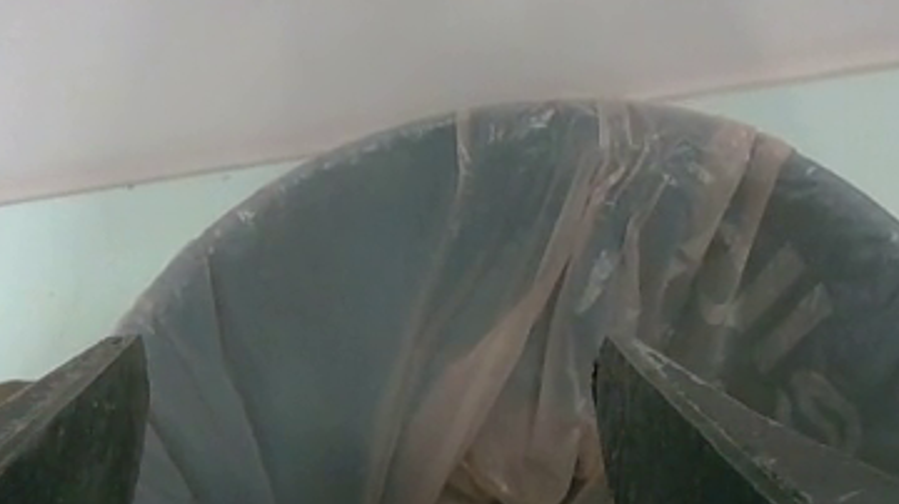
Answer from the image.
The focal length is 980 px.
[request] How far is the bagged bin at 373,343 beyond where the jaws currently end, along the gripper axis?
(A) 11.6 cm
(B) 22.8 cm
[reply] A
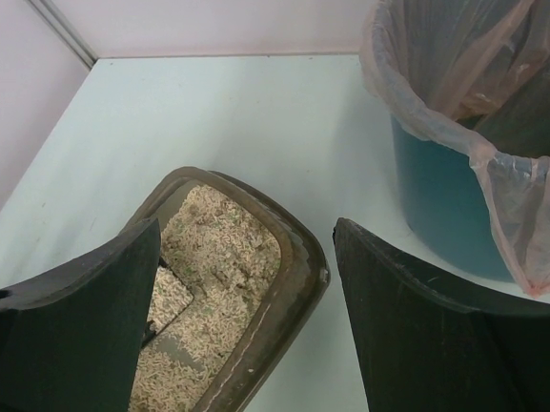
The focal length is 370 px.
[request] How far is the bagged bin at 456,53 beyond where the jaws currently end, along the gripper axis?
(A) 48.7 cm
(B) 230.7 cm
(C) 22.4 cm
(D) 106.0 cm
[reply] C
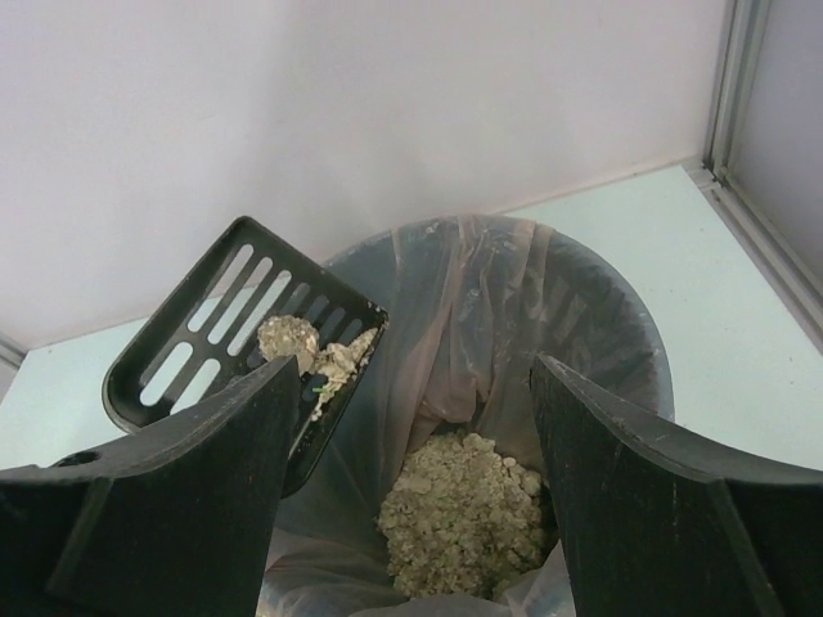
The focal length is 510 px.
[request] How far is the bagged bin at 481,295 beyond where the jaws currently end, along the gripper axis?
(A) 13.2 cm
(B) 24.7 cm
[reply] A
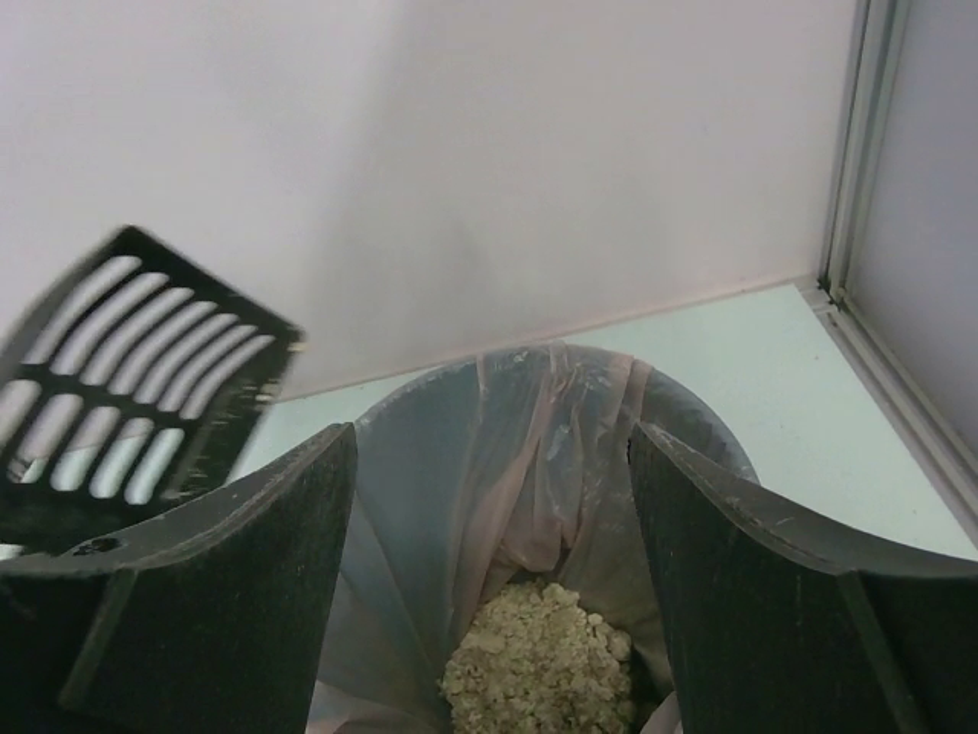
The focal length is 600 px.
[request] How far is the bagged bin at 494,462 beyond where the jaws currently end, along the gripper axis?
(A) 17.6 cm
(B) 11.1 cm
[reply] B
